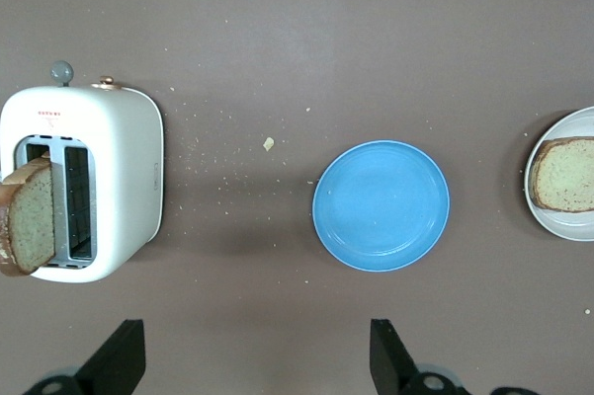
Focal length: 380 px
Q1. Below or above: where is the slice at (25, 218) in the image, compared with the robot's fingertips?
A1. above

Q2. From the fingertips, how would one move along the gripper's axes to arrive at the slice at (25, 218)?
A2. 9.6 in to the left, 0.3 in up, 8.3 in forward

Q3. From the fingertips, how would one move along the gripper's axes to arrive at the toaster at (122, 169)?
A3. 6.7 in to the left, 2.1 in up, 10.5 in forward

